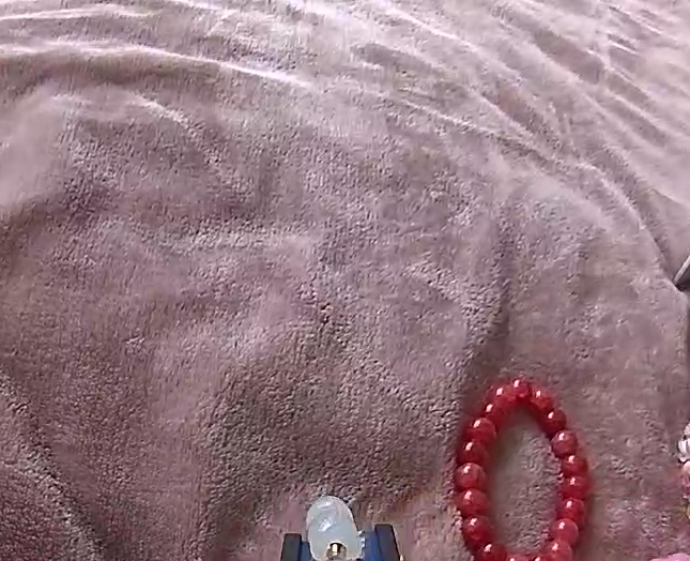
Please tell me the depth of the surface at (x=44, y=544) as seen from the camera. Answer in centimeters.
16.0cm
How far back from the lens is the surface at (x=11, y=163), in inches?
9.8in
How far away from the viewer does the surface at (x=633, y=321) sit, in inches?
11.2in
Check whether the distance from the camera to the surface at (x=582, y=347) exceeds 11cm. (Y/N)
Y
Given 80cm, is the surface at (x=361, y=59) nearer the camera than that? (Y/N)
Y
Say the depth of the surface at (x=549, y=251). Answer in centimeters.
29.6cm
